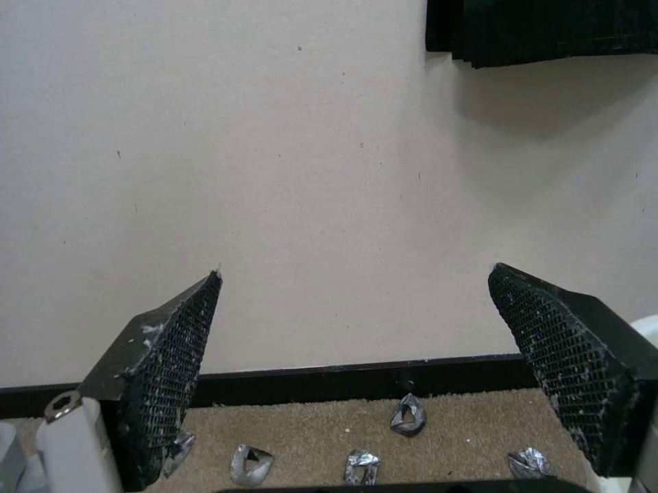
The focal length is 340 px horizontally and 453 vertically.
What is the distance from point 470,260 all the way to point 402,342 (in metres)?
0.146

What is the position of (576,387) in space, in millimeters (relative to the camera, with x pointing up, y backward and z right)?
(-28, -89, 67)

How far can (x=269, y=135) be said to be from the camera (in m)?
0.435

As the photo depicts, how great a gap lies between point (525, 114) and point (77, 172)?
1.967ft

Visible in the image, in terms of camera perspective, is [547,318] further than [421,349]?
No

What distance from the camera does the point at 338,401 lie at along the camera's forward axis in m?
0.590

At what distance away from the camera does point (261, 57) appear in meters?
0.402

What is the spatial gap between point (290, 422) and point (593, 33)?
0.556 metres

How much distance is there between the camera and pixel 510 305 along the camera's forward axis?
120 millimetres

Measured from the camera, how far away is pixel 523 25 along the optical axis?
0.332m

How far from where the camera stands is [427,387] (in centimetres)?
57.0

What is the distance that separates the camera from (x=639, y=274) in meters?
0.488

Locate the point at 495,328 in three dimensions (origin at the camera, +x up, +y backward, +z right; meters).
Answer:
(-0.095, -0.531, 0.267)

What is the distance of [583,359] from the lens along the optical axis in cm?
8.6

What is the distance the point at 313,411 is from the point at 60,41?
532mm

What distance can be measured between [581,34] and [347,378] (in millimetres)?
460

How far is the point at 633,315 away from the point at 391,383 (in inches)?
14.98

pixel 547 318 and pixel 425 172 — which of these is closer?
pixel 547 318

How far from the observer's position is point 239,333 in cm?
55.1

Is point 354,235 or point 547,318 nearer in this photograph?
point 547,318

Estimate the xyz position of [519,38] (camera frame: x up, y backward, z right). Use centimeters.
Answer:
(16.2, -33.9, 19.6)
